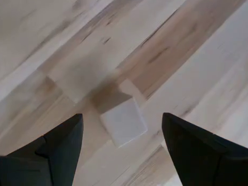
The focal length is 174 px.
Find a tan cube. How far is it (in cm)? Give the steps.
Pixel: (124, 121)
Edges: (104, 126), (138, 107)
Size in pixels = sqrt((138 - 104)^2 + (126 - 107)^2) = 39 px
Real size: about 3.0 cm
Distance from the camera = focal length * real size / size in pixels = 174 * 3.0 / 39 = 13.4 cm
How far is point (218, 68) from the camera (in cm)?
18.6
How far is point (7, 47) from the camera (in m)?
0.133
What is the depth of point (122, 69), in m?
0.159
